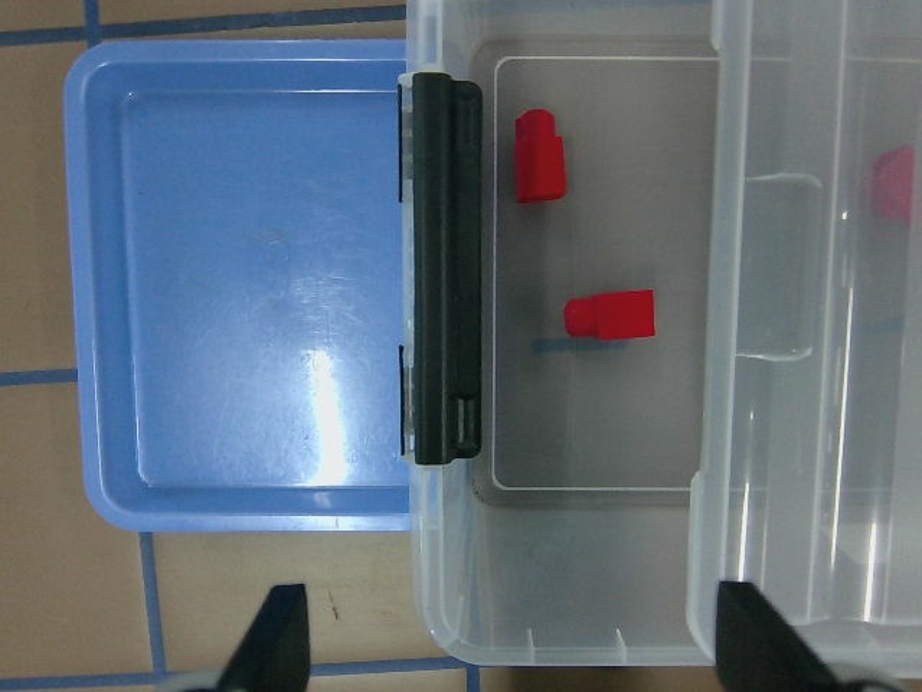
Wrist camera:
Input: The red block seen at 607,316 is on the left or the right of the end effector?
Output: I'm going with right.
Input: Still short of the red block seen at 607,316 after the jaws advance 10 cm straight ahead?
Output: yes
